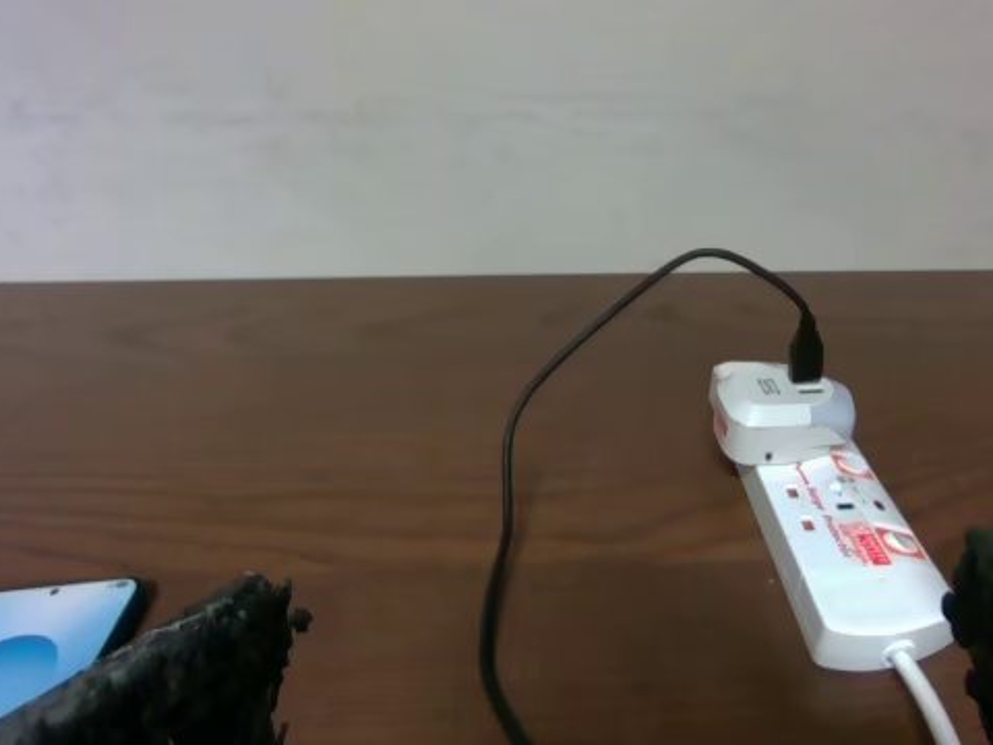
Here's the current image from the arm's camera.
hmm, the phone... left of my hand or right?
left

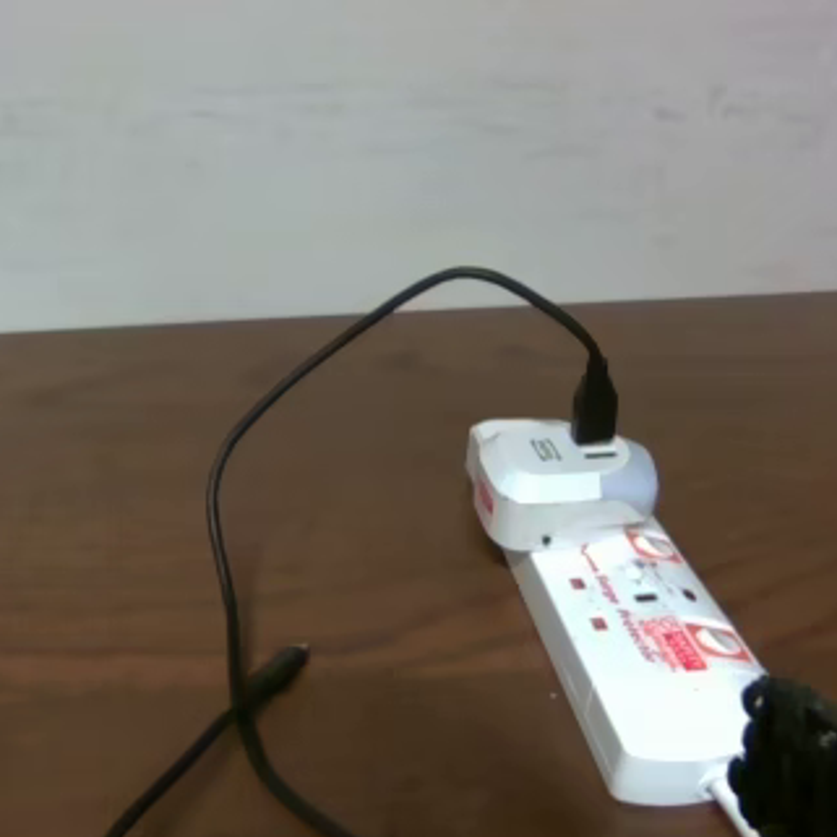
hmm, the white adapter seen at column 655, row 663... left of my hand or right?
right

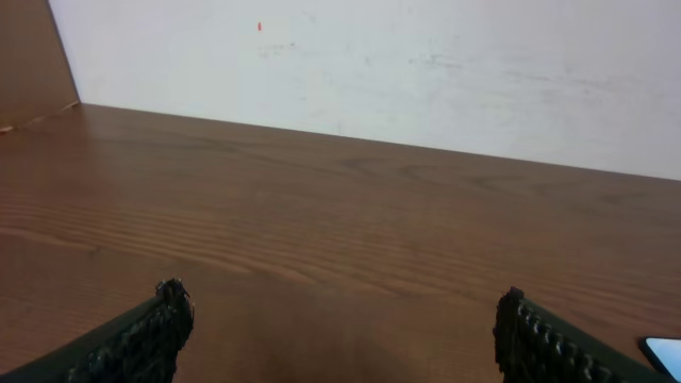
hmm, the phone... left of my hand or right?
right

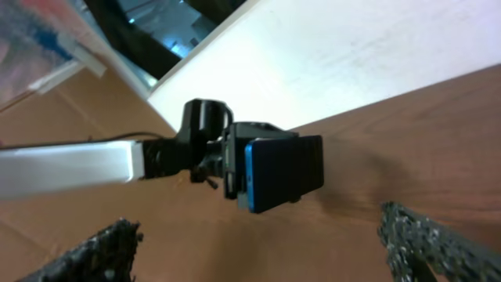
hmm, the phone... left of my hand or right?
right

